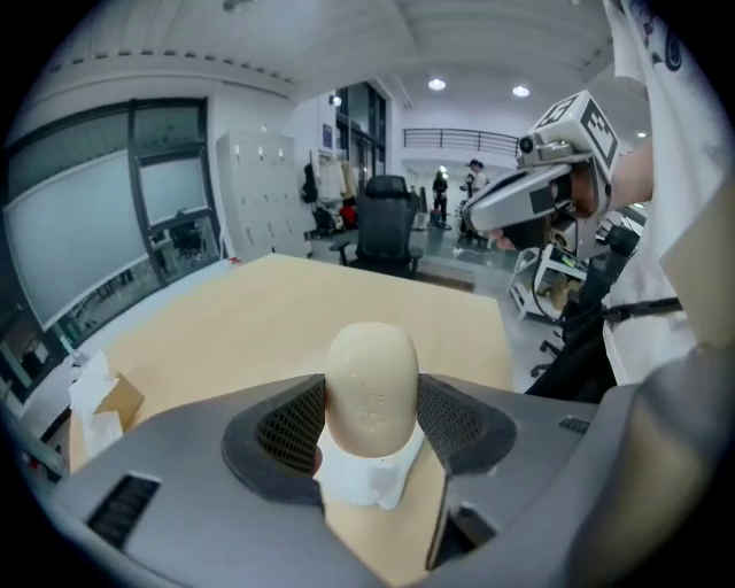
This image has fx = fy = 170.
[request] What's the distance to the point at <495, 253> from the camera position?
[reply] 236 cm
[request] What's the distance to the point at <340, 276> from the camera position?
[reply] 58 cm
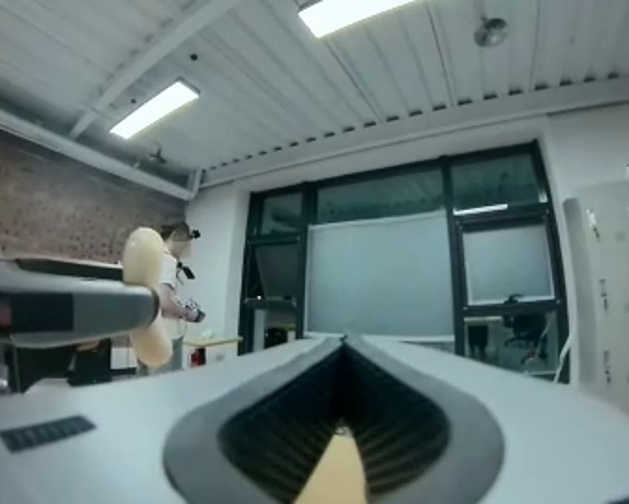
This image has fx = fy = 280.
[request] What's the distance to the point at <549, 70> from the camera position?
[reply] 148 cm
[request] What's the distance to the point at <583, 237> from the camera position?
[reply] 134 cm
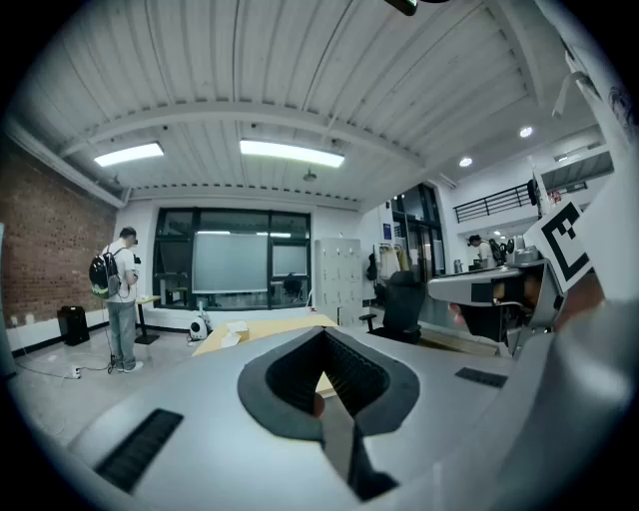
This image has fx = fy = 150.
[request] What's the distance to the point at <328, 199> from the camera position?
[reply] 331 cm
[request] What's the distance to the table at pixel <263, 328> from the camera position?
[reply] 106 cm
